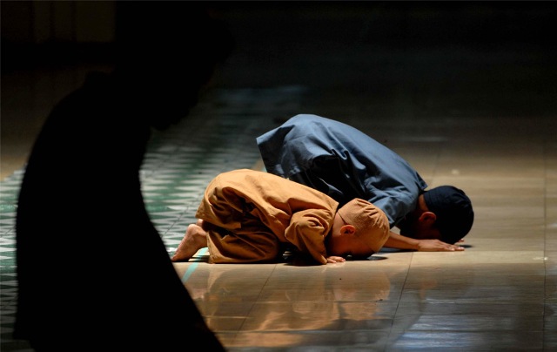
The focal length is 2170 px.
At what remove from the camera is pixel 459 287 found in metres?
10.4

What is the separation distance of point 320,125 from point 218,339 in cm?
341

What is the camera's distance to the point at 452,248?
11.8m

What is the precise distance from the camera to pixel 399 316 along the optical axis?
948 centimetres

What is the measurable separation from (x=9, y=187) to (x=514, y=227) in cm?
408

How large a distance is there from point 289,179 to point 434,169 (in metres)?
4.66

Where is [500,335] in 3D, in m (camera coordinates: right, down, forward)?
(0.92, 0.66, 8.92)

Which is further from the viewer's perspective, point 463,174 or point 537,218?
point 463,174

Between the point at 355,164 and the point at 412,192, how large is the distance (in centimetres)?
35

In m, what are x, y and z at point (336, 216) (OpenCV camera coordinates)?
(0.30, 0.21, 11.24)

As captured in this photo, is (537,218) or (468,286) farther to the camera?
(537,218)

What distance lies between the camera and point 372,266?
11.2 metres

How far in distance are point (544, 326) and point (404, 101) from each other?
1422 centimetres

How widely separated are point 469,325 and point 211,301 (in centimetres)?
141

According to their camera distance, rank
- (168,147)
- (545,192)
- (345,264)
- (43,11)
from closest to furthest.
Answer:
(345,264), (545,192), (168,147), (43,11)

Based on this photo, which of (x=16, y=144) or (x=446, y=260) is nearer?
(x=446, y=260)

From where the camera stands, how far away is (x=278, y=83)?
26308mm

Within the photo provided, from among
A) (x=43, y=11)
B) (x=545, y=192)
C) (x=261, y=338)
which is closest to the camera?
(x=261, y=338)

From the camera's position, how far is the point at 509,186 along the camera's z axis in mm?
15100

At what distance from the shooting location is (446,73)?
89.4 ft

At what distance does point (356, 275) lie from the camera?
1084 centimetres

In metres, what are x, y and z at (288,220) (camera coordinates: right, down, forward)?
(0.05, 0.23, 11.07)

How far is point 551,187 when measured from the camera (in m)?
14.8
